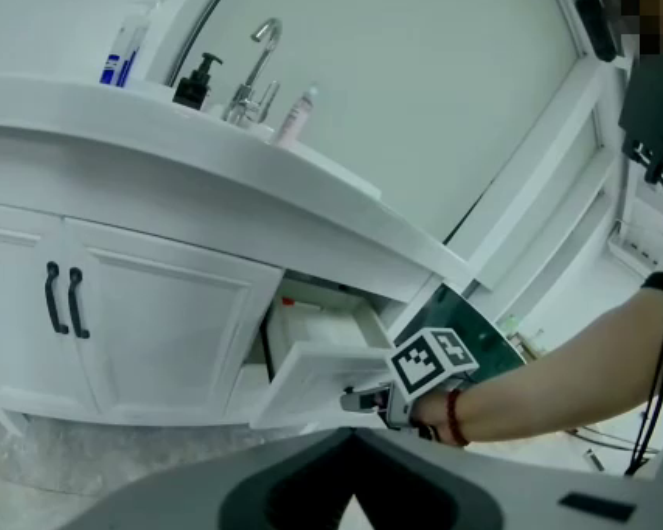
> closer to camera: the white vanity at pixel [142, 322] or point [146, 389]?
The white vanity at pixel [142, 322]
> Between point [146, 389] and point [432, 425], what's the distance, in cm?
Around 51.4 centimetres
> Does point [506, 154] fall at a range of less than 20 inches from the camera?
No
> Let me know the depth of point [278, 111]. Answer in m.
Around 0.784 metres
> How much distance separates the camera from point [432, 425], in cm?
Around 21.4 centimetres
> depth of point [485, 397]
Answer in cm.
Around 18.4 centimetres
